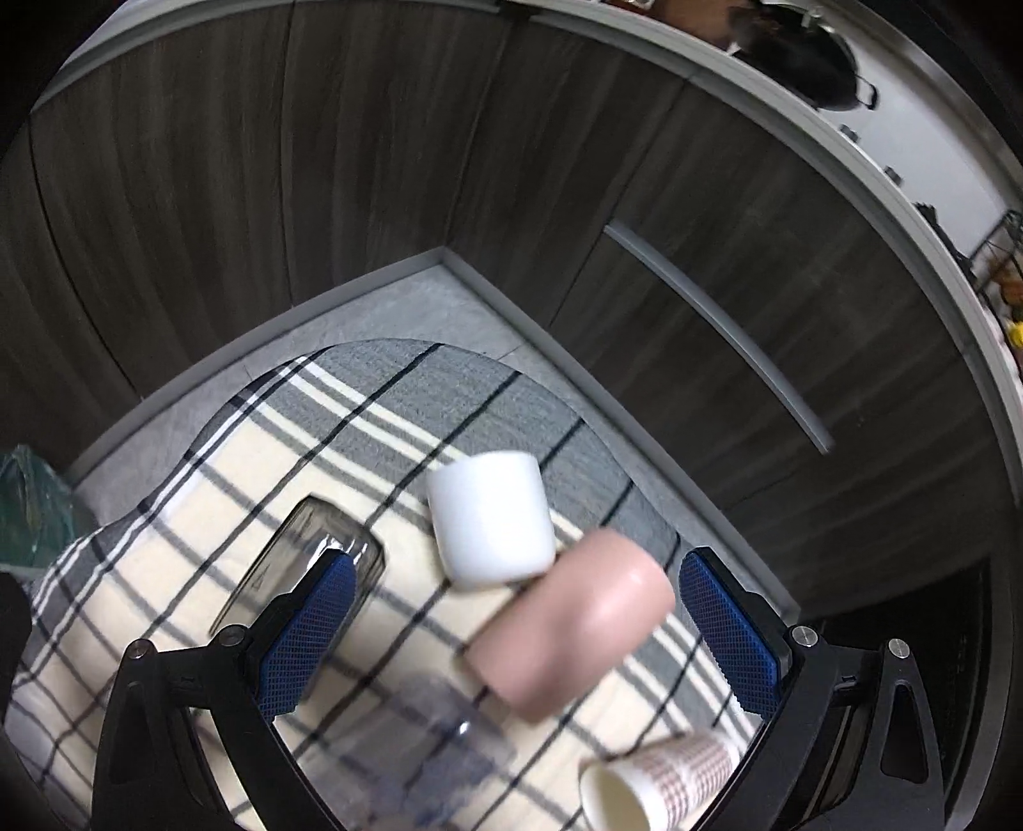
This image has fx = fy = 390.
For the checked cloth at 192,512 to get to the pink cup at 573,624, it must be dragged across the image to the right.
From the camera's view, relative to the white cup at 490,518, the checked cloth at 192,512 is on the left.
